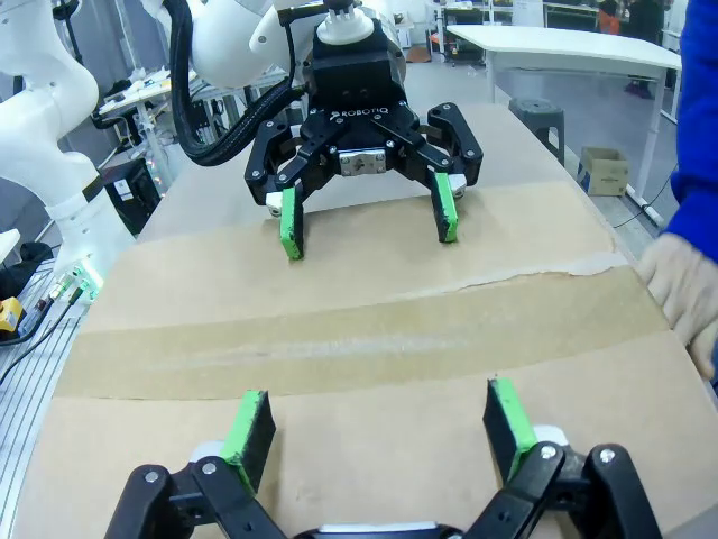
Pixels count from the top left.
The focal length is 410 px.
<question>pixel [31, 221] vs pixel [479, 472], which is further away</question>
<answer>pixel [31, 221]</answer>
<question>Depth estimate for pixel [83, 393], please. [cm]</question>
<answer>18.2 cm</answer>
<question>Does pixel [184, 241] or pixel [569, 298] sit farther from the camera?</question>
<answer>pixel [184, 241]</answer>
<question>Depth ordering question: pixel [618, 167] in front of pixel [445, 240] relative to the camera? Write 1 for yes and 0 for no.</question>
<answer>0</answer>
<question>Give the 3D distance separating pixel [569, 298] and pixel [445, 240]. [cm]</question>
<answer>7.8 cm</answer>
